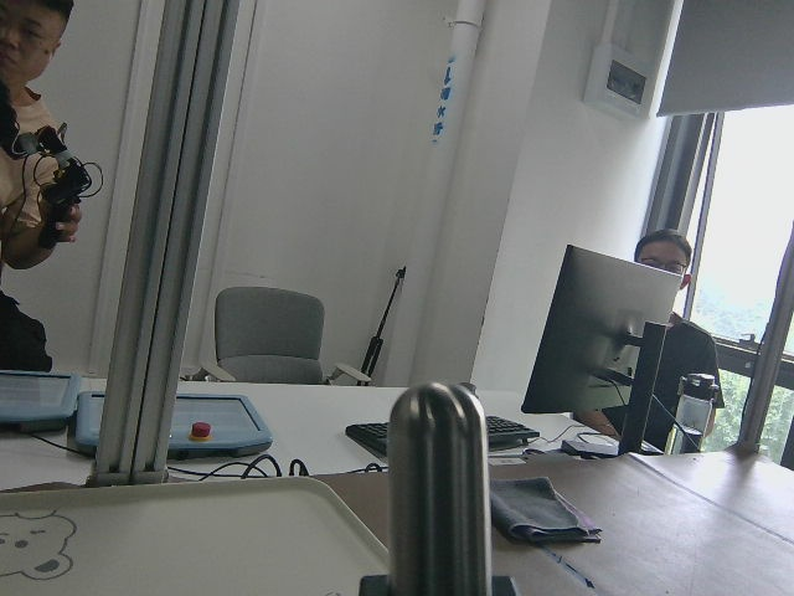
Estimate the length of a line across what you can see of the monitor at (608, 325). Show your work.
Physical size ≈ 31.6 cm
Opposite edges: (585, 410), (627, 261)
Apparent size = √((627 − 585)² + (410 − 261)²) = 155 px
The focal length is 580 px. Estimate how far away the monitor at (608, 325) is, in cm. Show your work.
Distance = focal length × physical size ÷ apparent size = 580 × 31.6 ÷ 155 = 118.2 cm
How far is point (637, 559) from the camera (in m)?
0.639
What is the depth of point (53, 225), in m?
1.217
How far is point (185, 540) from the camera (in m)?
0.503
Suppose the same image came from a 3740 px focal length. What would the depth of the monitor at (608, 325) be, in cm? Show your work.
Distance = focal length × physical size ÷ apparent size = 3740 × 31.6 ÷ 155 = 762.5 cm
